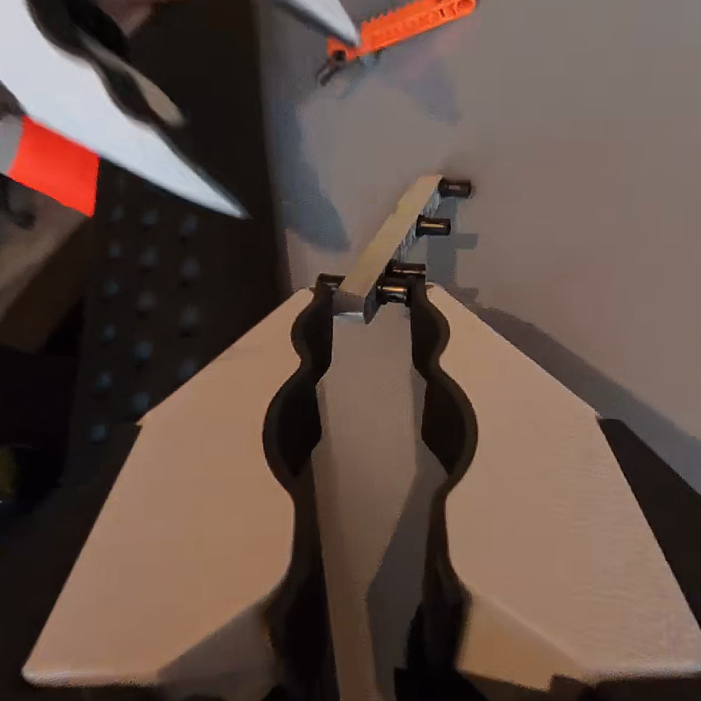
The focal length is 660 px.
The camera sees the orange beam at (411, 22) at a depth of 0.235 metres.
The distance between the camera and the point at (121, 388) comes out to 0.233 metres.
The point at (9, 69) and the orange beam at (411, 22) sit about 0.131 metres from each other.
